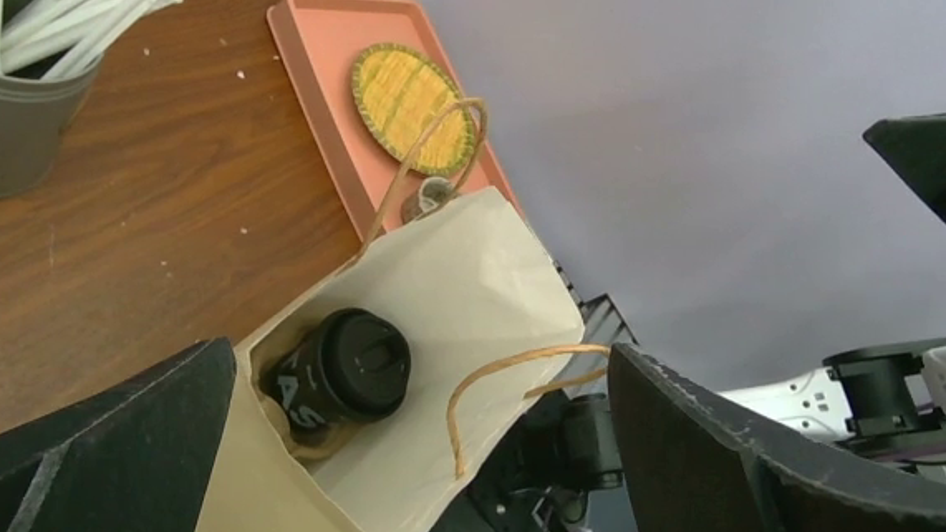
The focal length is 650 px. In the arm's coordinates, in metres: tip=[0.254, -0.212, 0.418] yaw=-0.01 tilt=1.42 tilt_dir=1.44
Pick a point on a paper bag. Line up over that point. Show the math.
Paper bag: at (466, 280)
Spot straight below the gripper: (57, 525)
Gap right in the picture ≈ 0.185 m
Gap up in the picture ≈ 0.157 m
Picture right, in the arm's axes = (cos(yaw), sin(yaw)) = (cos(-0.01), sin(-0.01)) = (1.000, -0.010)
Picture up, in the arm's axes = (-sin(yaw), cos(yaw)) = (0.010, 1.000)
Move = gap right * picture right + gap up * picture up = 0.185 * (1.000, -0.010) + 0.157 * (0.010, 1.000) = (0.187, 0.155) m
New position = tip + move = (0.254, -0.212) + (0.187, 0.155) = (0.441, -0.057) m
Length of the move = sqrt(0.187^2 + 0.155^2) = 0.243 m
Lined up already (within 0.02 m)? 0.243 >= 0.02, so no
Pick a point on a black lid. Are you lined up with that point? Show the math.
Black lid: at (363, 350)
Spot straight below the gripper: (57, 525)
Gap right in the picture ≈ 0.155 m
Gap up in the picture ≈ 0.123 m
Picture right, in the arm's axes = (cos(yaw), sin(yaw)) = (cos(-0.01), sin(-0.01)) = (1.000, -0.010)
Picture up, in the arm's axes = (-sin(yaw), cos(yaw)) = (0.010, 1.000)
Move = gap right * picture right + gap up * picture up = 0.155 * (1.000, -0.010) + 0.123 * (0.010, 1.000) = (0.156, 0.121) m
New position = tip + move = (0.254, -0.212) + (0.156, 0.121) = (0.410, -0.091) m
Length of the move = sqrt(0.156^2 + 0.121^2) = 0.197 m
Lined up (within 0.02 m)? 0.197 >= 0.02, so no
